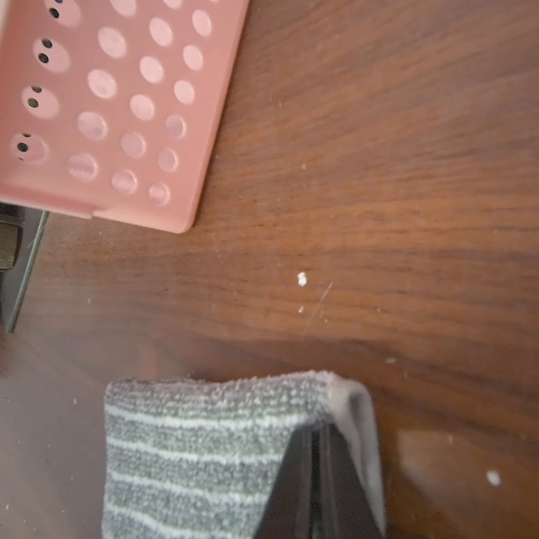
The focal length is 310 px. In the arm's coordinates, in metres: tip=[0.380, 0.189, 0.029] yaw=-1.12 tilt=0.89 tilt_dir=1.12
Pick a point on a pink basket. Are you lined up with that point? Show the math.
Pink basket: at (90, 108)
Going straight down, the gripper lands at: (329, 433)
Gap right in the picture ≈ -0.067 m
Gap up in the picture ≈ 0.110 m
Picture right, in the arm's axes = (cos(yaw), sin(yaw)) = (cos(-1.12), sin(-1.12)) = (0.436, -0.900)
Picture up, in the arm's axes = (-sin(yaw), cos(yaw)) = (0.900, 0.436)
Move = gap right * picture right + gap up * picture up = -0.067 * (0.436, -0.900) + 0.110 * (0.900, 0.436) = (0.070, 0.108) m
New position = tip + move = (0.380, 0.189) + (0.070, 0.108) = (0.450, 0.297) m
Distance to move = sqrt(0.070^2 + 0.108^2) = 0.129 m
Lined up (within 0.02 m)? 0.129 >= 0.02, so no
